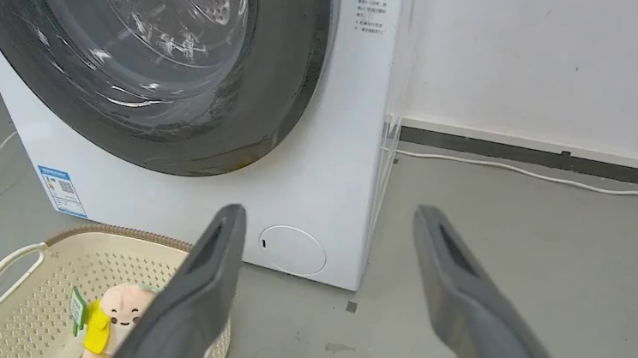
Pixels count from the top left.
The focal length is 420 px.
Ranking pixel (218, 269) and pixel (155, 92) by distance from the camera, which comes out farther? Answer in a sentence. Between pixel (218, 269) and pixel (155, 92), the greater distance from the camera belongs to pixel (155, 92).
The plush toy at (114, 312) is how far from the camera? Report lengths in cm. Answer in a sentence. The plush toy at (114, 312) lies at roughly 50 centimetres from the camera.
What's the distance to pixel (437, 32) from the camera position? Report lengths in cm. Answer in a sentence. The distance from the camera to pixel (437, 32) comes out to 93 centimetres.
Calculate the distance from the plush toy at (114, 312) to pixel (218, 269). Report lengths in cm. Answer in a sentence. The segment joining the plush toy at (114, 312) and pixel (218, 269) has a length of 49 centimetres.
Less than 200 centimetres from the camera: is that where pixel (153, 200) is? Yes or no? yes
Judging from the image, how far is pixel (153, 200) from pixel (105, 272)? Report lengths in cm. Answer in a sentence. Pixel (153, 200) and pixel (105, 272) are 13 centimetres apart.
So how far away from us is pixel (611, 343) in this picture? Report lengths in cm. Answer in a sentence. Pixel (611, 343) has a depth from the camera of 65 centimetres.
